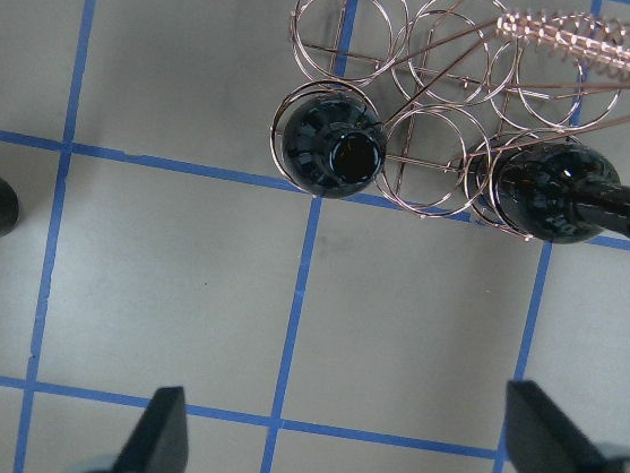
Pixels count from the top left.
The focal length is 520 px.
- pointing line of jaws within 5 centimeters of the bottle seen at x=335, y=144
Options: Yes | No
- No
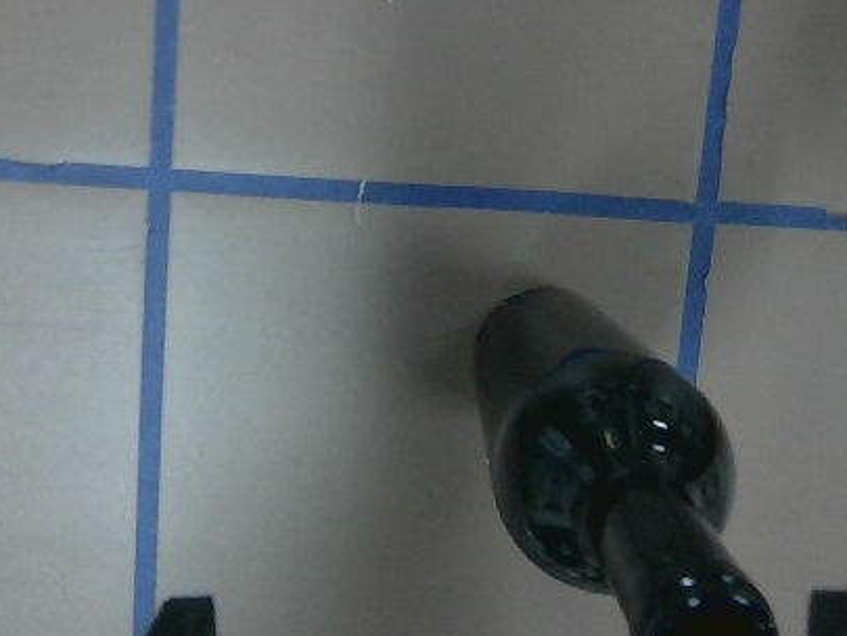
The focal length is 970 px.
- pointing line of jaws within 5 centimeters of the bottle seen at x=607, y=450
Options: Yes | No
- Yes
